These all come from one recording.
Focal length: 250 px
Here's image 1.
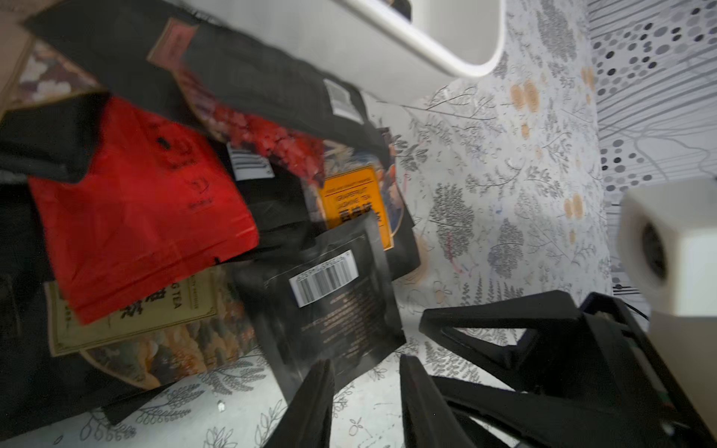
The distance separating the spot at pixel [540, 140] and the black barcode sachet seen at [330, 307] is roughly 13.7 inches.
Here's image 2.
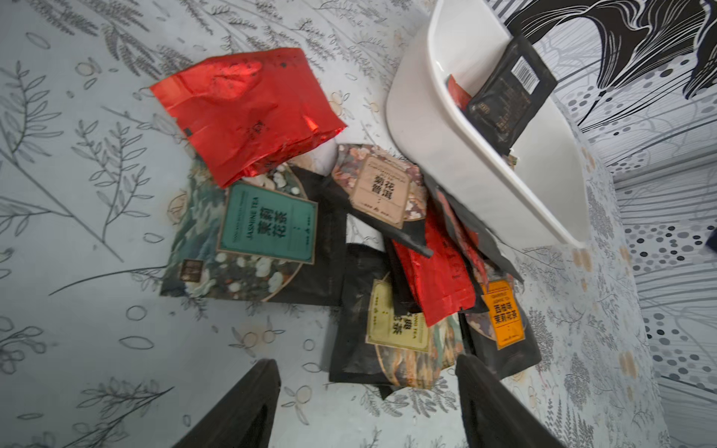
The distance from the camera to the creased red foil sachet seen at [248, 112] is 5.2 inches.
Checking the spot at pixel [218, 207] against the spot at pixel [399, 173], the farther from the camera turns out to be the spot at pixel [399, 173].
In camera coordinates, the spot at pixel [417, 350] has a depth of 6.6 inches.
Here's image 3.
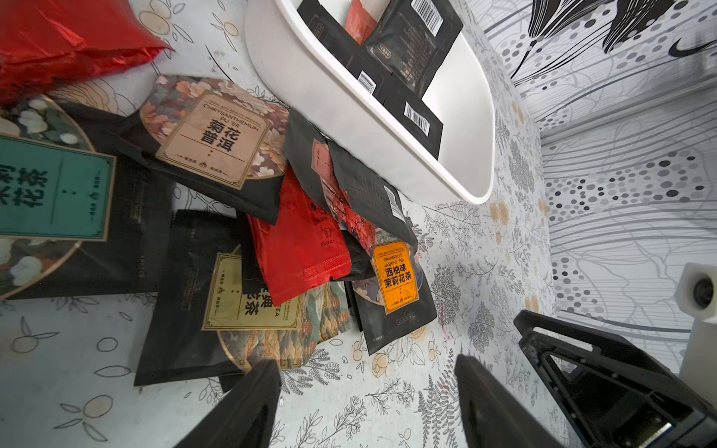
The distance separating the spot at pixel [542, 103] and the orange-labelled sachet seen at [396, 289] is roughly 28.0 inches.
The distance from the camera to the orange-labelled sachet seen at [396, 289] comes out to 7.9 inches.
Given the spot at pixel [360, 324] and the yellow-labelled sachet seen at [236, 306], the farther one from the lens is the spot at pixel [360, 324].
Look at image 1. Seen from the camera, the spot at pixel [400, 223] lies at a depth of 6.5 inches.
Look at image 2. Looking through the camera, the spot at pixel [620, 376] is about 15.0 inches away.
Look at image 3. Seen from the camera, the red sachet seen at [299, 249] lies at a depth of 5.5 inches.
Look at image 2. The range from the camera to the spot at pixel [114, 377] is 3.9 inches.
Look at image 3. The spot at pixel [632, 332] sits 20.6 inches from the camera.
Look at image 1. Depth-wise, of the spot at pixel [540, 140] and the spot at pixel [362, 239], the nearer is the spot at pixel [362, 239].
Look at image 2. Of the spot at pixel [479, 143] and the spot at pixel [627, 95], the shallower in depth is the spot at pixel [479, 143].
